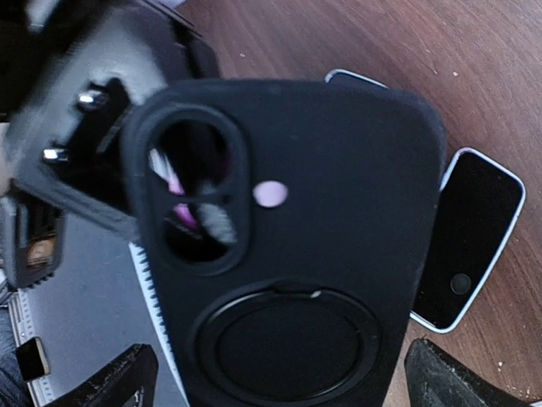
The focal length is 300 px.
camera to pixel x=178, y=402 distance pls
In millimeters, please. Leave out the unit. 286
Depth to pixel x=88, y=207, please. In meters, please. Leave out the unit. 0.079
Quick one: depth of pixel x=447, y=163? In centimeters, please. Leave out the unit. 23.8
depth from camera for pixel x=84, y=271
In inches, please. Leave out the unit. 14.6
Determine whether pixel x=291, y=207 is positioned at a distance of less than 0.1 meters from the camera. yes
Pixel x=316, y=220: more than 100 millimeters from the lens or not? no
